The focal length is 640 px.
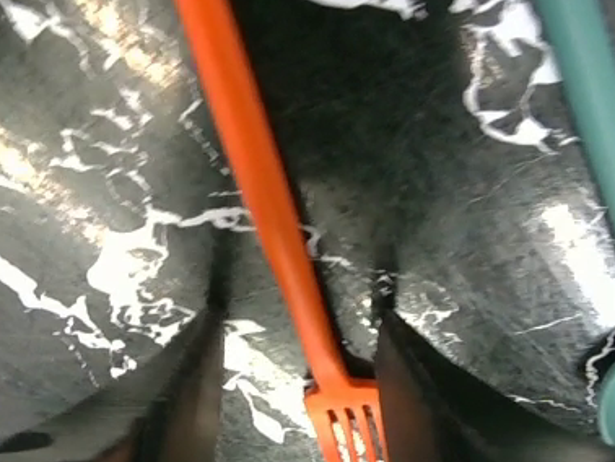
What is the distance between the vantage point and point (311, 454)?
0.19 m

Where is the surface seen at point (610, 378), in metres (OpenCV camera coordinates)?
(0.073, 0.036, 0.152)

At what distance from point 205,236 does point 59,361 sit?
6.0 centimetres

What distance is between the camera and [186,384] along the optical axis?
0.319ft

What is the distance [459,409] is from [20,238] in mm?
99

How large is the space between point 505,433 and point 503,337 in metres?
0.08

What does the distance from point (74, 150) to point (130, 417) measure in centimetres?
5.9

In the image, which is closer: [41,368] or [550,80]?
[550,80]

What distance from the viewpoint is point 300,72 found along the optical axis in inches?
4.35

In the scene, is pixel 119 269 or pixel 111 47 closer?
pixel 111 47

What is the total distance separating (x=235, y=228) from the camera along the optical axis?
0.13 meters

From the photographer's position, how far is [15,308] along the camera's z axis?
15.0 centimetres

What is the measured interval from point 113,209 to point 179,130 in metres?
0.02

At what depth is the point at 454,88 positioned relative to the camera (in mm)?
112

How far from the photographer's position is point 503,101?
113 mm

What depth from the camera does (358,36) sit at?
0.11m

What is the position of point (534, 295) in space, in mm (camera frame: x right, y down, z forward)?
(51, 15, 144)

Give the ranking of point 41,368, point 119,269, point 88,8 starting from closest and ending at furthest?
point 88,8, point 119,269, point 41,368

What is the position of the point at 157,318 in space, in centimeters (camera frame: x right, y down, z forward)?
(-3.6, 2.1, 15.1)

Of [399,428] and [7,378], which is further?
[7,378]

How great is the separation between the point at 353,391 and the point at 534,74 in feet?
0.28

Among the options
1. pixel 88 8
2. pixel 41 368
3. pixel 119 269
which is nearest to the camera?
pixel 88 8

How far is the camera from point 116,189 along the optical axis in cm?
12.7
